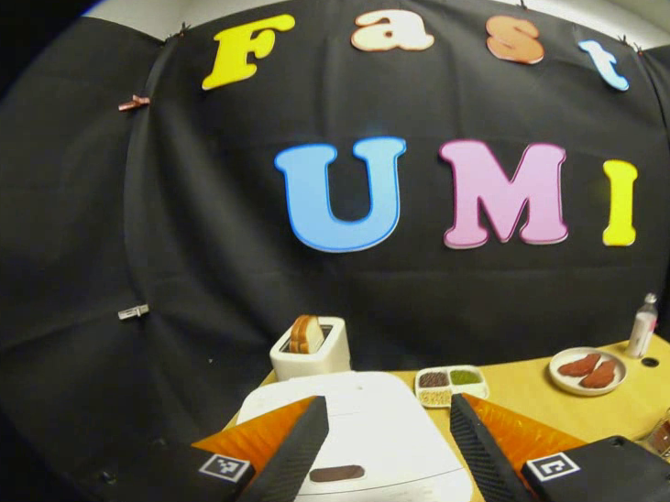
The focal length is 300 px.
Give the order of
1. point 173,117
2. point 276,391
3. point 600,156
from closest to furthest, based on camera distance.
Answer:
point 276,391, point 600,156, point 173,117

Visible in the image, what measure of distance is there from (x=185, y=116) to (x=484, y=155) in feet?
2.869

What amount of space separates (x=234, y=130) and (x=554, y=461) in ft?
2.951

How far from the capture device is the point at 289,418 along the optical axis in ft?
0.387

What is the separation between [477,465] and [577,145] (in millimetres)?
868

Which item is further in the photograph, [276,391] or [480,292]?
[480,292]

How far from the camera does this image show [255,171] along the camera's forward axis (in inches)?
29.32

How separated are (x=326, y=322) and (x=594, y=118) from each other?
99.9 centimetres

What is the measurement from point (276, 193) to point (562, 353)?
884mm

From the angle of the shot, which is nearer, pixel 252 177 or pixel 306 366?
pixel 306 366

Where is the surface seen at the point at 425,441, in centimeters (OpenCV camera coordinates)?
(9.6, 25.4, 26.3)

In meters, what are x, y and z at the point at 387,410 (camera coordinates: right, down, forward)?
(0.062, 0.245, 0.335)

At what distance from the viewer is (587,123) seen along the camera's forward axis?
51.0cm

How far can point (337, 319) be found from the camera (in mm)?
702

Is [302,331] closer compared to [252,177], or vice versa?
[302,331]

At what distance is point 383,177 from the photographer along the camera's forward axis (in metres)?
0.682

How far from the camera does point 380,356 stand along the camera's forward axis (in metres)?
0.750

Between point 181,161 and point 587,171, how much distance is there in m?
1.145

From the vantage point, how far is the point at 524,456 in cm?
5.8

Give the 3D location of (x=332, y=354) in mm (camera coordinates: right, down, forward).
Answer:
(-11, 239, 568)

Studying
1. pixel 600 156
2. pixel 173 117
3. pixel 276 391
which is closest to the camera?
pixel 276 391

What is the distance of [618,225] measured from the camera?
541 mm

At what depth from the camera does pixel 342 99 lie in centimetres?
66.7
